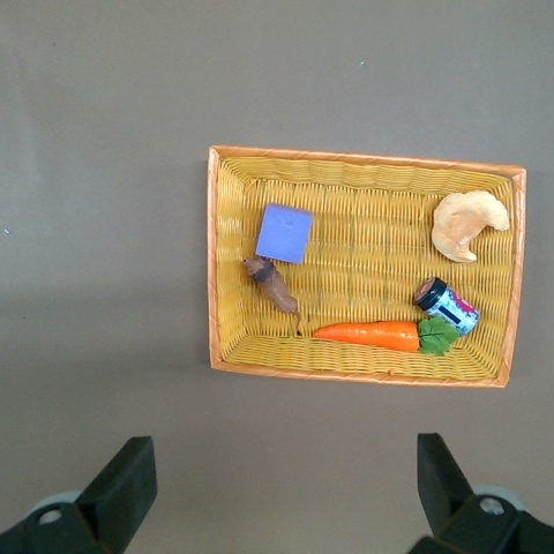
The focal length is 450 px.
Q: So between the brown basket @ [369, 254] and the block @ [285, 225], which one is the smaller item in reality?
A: block
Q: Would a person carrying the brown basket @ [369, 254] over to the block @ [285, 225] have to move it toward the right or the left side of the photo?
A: left
